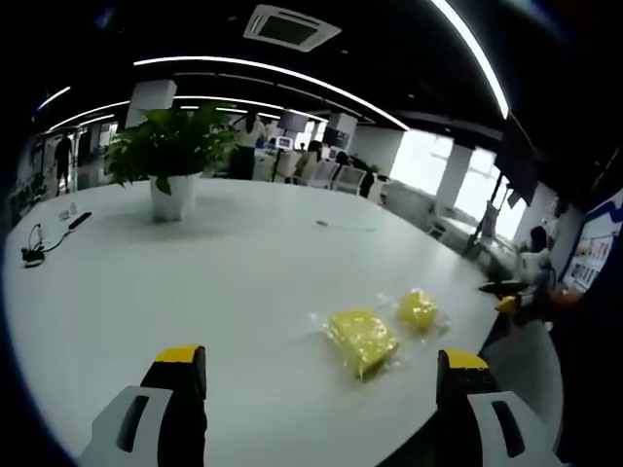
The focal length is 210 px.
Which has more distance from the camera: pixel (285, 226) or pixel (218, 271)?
Pixel (285, 226)

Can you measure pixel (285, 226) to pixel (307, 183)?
2.28 meters

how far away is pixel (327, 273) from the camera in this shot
0.44 meters

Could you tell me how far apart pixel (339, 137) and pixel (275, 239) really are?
3.67 meters

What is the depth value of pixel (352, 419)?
0.18 meters

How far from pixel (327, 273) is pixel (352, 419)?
0.30 meters

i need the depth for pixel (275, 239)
0.51 meters

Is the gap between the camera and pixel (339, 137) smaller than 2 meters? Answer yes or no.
No

